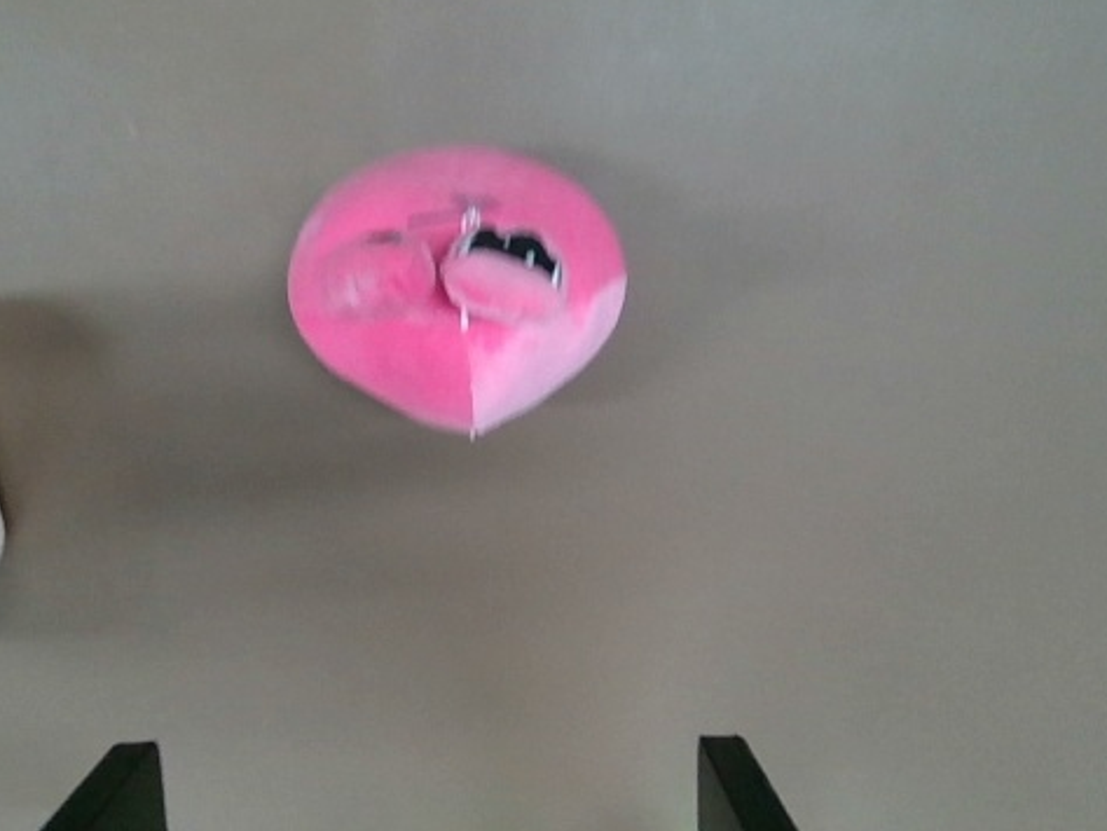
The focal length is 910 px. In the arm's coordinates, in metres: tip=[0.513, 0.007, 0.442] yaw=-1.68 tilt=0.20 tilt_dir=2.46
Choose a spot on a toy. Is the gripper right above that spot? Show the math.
Toy: pixel (452, 291)
Spot straight below the gripper: (533, 365)
Offset right in the picture ≈ -0.034 m
Offset up in the picture ≈ 0.045 m
Picture right, in the arm's axes = (cos(yaw), sin(yaw)) = (cos(-1.68), sin(-1.68)) = (-0.109, -0.994)
Picture up, in the arm's axes = (-sin(yaw), cos(yaw)) = (0.994, -0.109)
Move = offset right · picture right + offset up · picture up = -0.034 · (-0.109, -0.994) + 0.045 · (0.994, -0.109) = (0.048, 0.029) m
Target = tip + move = (0.513, 0.007) + (0.048, 0.029) = (0.561, 0.036) m
Length of the move = √(0.048² + 0.029²) = 0.056 m
Lined up (within 0.02 m)? 0.056 ≥ 0.02, so no
